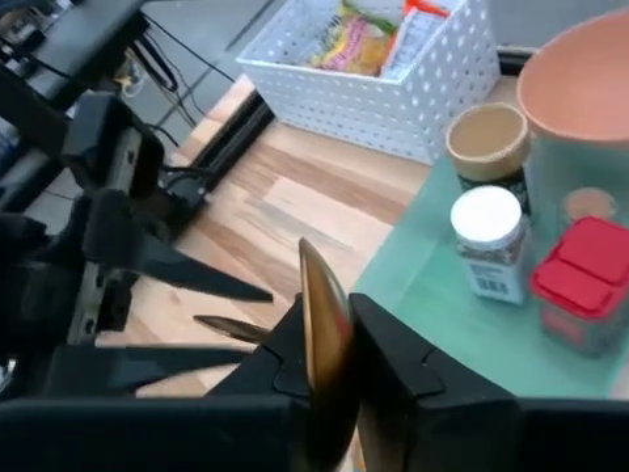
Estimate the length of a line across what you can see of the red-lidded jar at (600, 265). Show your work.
True size: about 8.7 cm
Edges: (560, 338), (622, 227)
Size in the image = sqrt((622 - 560)^2 + (338 - 227)^2) = 127 px
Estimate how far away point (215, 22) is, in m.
3.432
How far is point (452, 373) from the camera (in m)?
0.066
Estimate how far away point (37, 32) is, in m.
1.282
